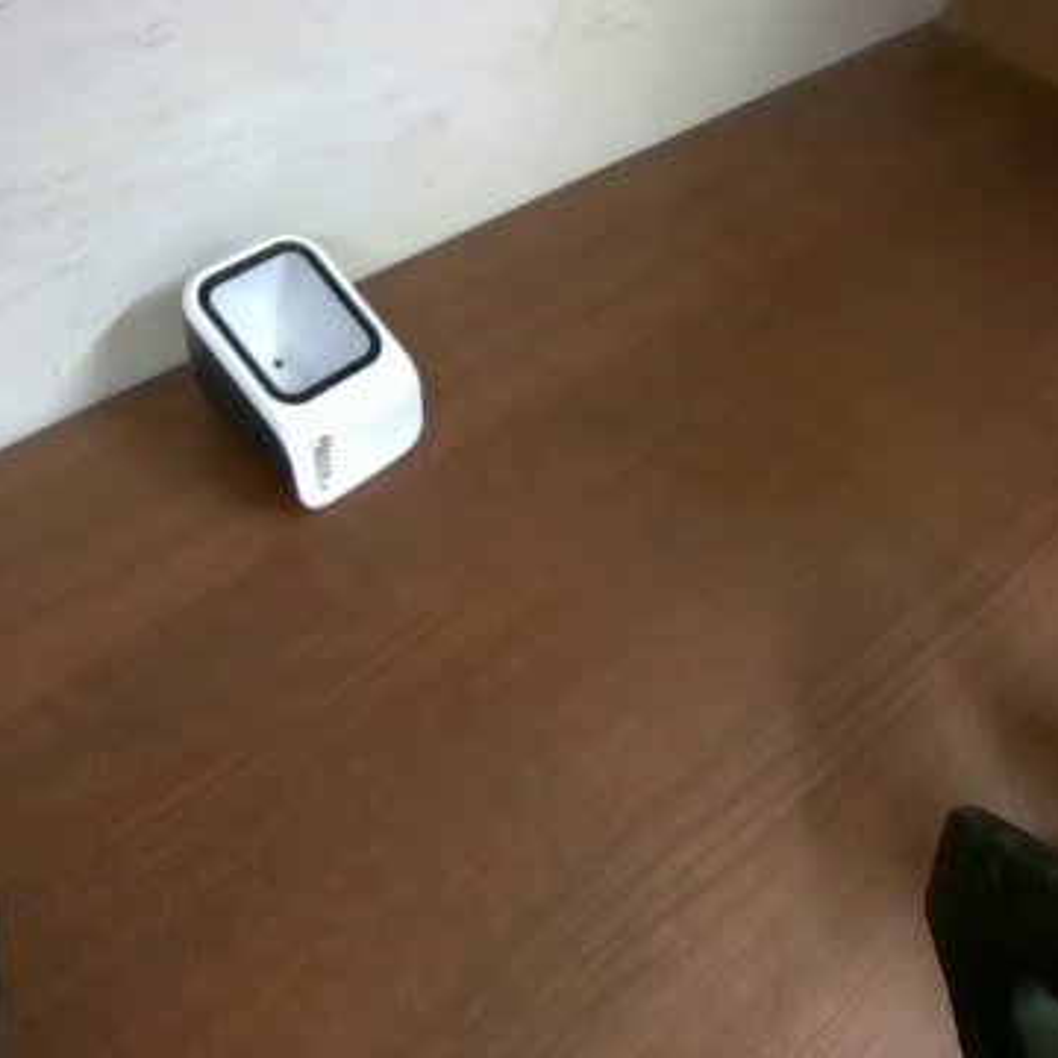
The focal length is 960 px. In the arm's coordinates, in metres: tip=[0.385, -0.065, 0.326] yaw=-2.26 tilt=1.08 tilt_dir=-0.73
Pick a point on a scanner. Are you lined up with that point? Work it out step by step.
Scanner: at (304, 371)
Where the gripper would land if lowered vertically: below the image
Gap right in the image ≈ -0.067 m
Gap up in the image ≈ 0.334 m
Image right, in the arm's axes = (cos(yaw), sin(yaw)) = (cos(-2.26), sin(-2.26)) = (-0.636, -0.772)
Image up, in the arm's axes = (-sin(yaw), cos(yaw)) = (0.772, -0.636)
Move = gap right * image right + gap up * image up = -0.067 * (-0.636, -0.772) + 0.334 * (0.772, -0.636) = (0.300, -0.161) m
Goal = tip + move = (0.385, -0.065) + (0.300, -0.161) = (0.685, -0.226) m
Distance to move = sqrt(0.300^2 + (-0.161)^2) = 0.340 m
Lined up (within 0.02 m)? 0.340 >= 0.02, so no
